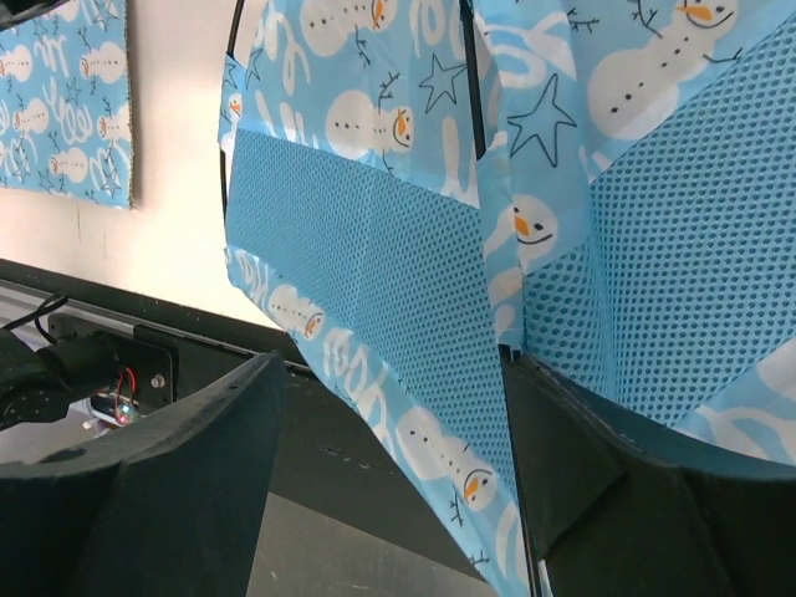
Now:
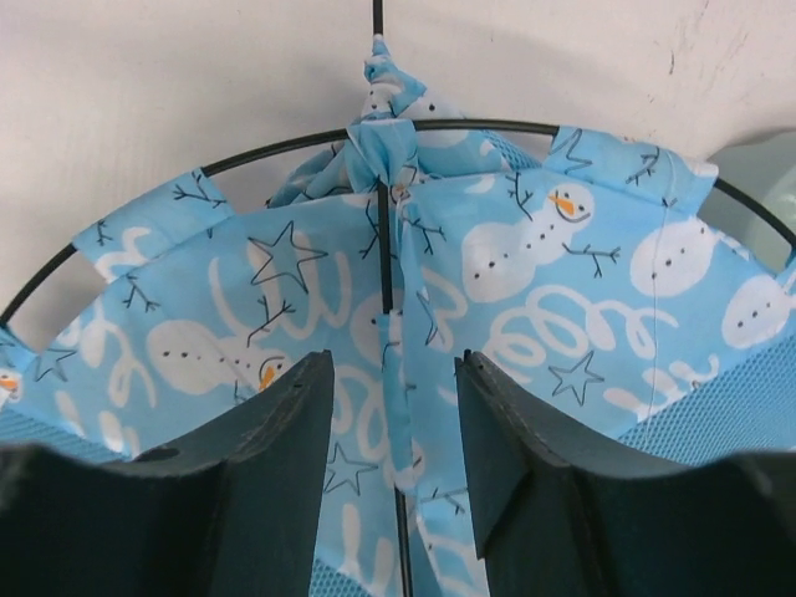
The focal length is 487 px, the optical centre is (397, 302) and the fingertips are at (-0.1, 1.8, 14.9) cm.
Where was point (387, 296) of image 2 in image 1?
out of view
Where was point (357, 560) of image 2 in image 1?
[457, 176]
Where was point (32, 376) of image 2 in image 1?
[245, 86]
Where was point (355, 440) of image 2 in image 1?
[448, 46]
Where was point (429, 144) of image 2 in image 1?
out of view
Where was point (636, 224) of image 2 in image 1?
out of view
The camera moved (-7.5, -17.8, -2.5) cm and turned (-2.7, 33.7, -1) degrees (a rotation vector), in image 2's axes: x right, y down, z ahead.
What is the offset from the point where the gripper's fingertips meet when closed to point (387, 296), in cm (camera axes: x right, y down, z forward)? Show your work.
Match in image 1: out of view, so can't triangulate
Depth ≈ 18.6 cm
Right of the camera = (x - centre x) × depth / focal length = (387 - 397) × 18.6 / 487 = -0.4 cm
Down from the camera = (y - centre y) × depth / focal length = (296 - 302) × 18.6 / 487 = -0.2 cm
From the fingertips = (right, down, depth) - fingertips = (-0.4, -0.2, 18.6) - (-0.1, 1.8, 14.9) = (-0.3, -2.0, 3.7) cm
Would the fingertips close on that exact spot? no
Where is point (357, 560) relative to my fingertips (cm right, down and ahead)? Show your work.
Match in image 1: (457, 176)
Lens distortion: small
Without the rotation = (457, 176) rotated by (2.7, -33.7, 1) degrees = (154, 134)
Disparity in y = 134 - 560 = -426 px
Pixels from centre = 134 - 302 = -168 px
Depth = (focal length × move down - pixels from centre × move ahead) / disparity = (487 × (-17.8) - (-168) × (-2.5)) / (-426) = (-8668.6 - 420) / (-426) = -9088.6 / (-426) = 21.3 cm
Right of the camera = (x - centre x) × depth / focal length = (357 - 397) × 21.3 / 487 = -1.7 cm
Down from the camera = (y - centre y) × depth / focal length = (560 - 302) × 21.3 / 487 = 11.3 cm
From the fingertips = (right, down, depth) - fingertips = (-1.7, 11.3, 21.3) - (-0.1, 1.8, 14.9) = (-1.6, 9.5, 6.4) cm
Would the fingertips close on that exact spot? no
